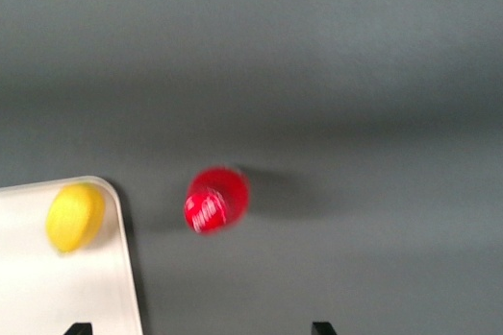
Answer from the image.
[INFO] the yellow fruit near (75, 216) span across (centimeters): 5.2
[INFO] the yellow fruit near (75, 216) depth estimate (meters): 0.367
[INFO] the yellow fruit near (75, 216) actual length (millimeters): 76
